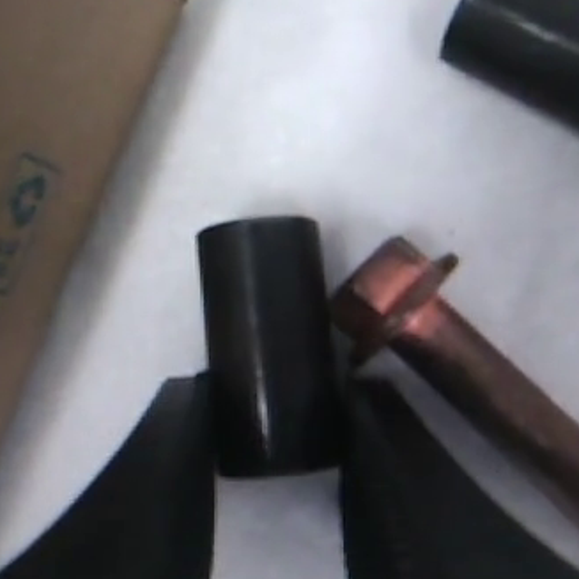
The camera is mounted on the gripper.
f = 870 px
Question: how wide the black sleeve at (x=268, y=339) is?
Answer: It measures about 1.6cm.

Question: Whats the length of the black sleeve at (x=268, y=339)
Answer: Approximately 3.1cm.

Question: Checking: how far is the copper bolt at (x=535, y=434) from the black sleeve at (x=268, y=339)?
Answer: My estimate is 3.4cm.

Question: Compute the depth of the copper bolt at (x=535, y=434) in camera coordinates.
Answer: Close to 10.4cm.

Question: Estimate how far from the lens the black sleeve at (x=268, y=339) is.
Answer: Somewhere near 10.8cm.

